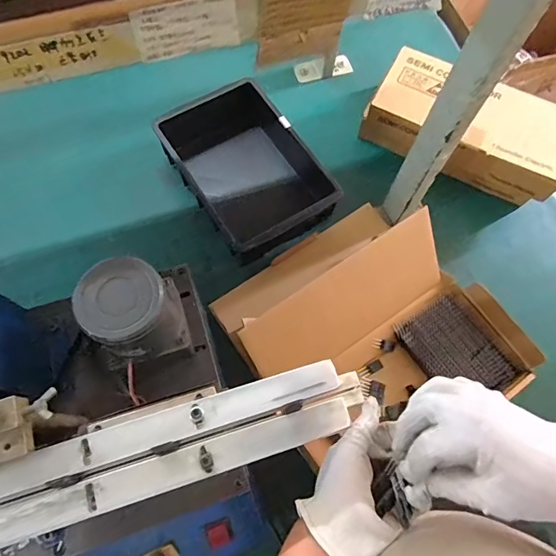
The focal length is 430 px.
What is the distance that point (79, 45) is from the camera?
0.333m

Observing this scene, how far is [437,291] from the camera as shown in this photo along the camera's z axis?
0.670 meters

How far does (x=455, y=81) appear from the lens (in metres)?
0.501

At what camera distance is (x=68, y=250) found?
0.724 meters

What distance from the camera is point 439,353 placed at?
65.4cm

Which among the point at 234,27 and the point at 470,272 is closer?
the point at 234,27

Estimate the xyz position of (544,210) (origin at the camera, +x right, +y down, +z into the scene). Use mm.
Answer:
(465, -117, 747)

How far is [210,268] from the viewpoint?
71.4cm

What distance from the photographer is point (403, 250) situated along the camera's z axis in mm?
655

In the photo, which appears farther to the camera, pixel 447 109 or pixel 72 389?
pixel 447 109

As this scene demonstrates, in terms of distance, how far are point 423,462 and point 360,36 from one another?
89.1cm

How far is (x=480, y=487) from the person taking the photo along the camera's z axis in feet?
1.025

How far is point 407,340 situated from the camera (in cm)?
66.0

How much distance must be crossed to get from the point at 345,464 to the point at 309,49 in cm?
38.2

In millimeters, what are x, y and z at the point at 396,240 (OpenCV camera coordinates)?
(182, -57, 653)

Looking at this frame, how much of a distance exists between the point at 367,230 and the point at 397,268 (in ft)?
0.349

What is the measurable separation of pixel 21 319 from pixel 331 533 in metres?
0.358

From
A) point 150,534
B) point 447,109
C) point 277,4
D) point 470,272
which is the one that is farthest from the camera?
point 470,272

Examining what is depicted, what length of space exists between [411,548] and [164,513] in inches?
10.90

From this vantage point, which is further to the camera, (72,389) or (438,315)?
(438,315)

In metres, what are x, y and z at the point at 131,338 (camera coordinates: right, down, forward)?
(-0.124, 0.051, 0.360)

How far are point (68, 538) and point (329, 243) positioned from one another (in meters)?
0.528

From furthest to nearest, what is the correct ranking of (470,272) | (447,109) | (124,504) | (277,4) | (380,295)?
1. (470,272)
2. (380,295)
3. (447,109)
4. (277,4)
5. (124,504)
